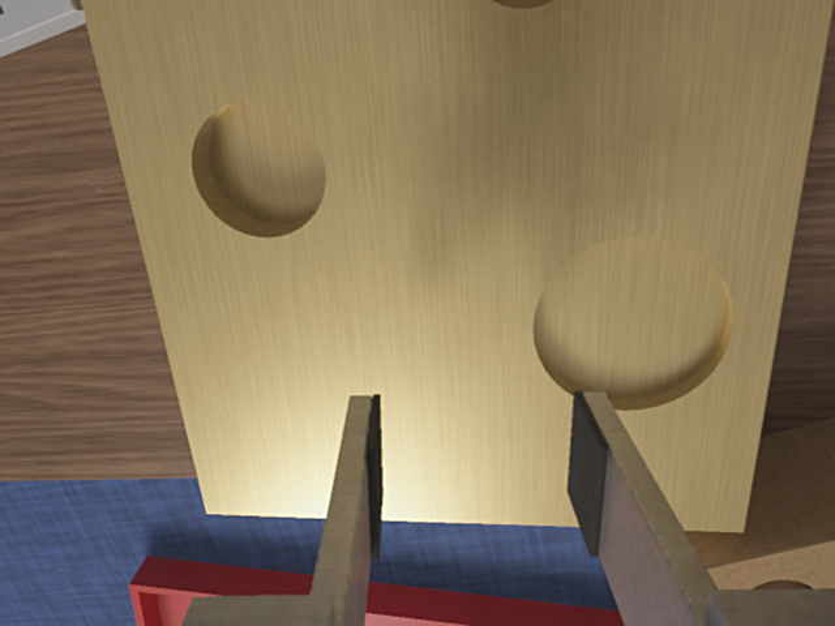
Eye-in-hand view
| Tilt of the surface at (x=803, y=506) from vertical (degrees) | 0 |
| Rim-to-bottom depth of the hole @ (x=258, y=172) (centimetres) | 1.0 |
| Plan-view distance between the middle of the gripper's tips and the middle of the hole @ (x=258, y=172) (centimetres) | 6.2 |
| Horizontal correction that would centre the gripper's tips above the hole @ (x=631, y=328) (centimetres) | 3.3 |
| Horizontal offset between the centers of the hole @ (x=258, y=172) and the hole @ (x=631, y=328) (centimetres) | 8.9 |
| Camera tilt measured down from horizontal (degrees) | 64 |
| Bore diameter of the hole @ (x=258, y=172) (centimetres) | 3.0 |
